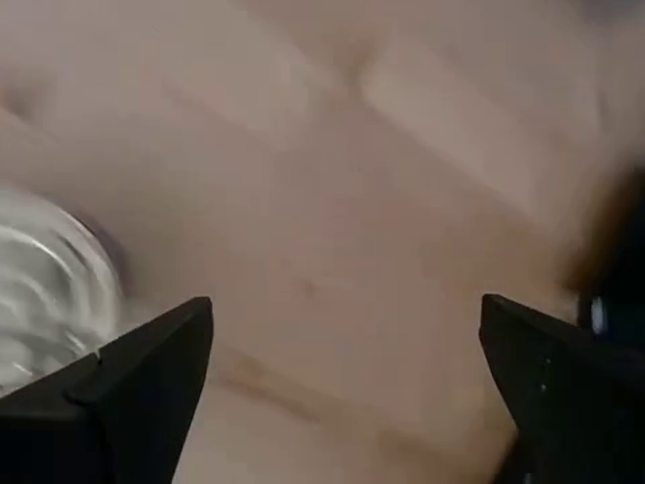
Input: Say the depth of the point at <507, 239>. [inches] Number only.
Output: 9.4
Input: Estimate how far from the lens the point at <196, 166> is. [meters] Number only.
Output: 0.197
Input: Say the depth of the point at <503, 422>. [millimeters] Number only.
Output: 254
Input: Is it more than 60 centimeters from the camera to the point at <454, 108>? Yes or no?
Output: no
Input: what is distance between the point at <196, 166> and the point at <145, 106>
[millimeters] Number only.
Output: 33
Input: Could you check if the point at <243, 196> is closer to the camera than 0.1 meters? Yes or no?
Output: no
